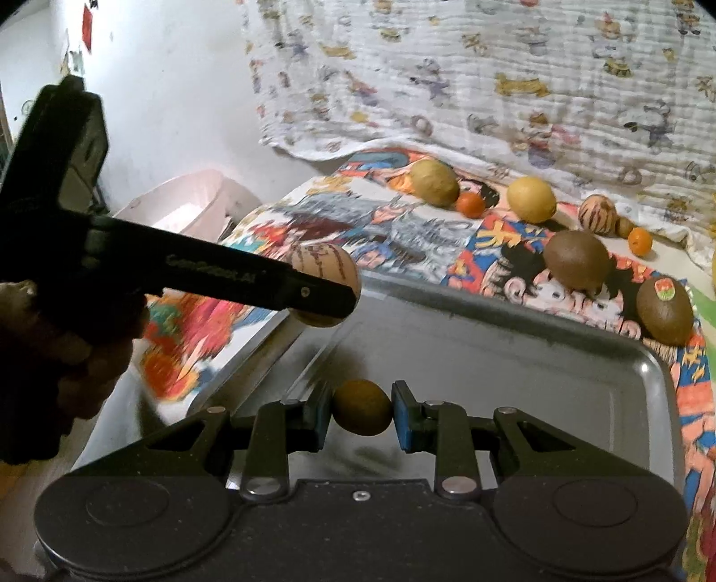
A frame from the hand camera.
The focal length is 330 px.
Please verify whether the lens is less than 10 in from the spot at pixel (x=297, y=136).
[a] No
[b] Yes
[a]
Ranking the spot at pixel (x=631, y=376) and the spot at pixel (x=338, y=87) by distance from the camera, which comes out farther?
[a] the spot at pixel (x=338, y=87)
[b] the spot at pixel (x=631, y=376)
[a]
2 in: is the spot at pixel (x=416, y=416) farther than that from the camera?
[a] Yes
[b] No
[a]
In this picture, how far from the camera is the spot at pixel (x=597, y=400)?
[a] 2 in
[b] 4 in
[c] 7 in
[c]
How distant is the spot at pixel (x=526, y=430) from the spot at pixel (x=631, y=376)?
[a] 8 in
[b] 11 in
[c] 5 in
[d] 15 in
[a]
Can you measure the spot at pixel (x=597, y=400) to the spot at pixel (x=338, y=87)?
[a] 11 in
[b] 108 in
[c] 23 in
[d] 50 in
[c]
